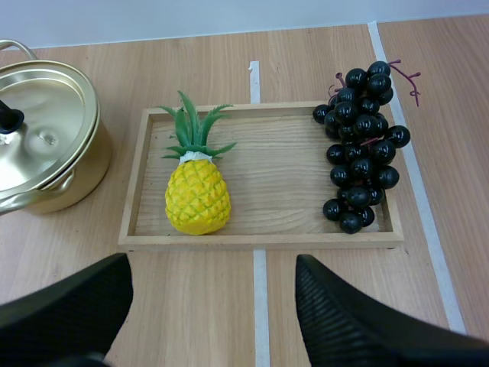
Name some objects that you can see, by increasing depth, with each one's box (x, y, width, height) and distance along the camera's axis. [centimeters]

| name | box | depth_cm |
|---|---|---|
| yellow toy pineapple | [160, 91, 76, 144] | 24.6 |
| black grape bunch | [313, 60, 107, 174] | 26.2 |
| gold metal pot | [0, 40, 112, 176] | 27.2 |
| wooden tray | [119, 102, 284, 149] | 31.5 |

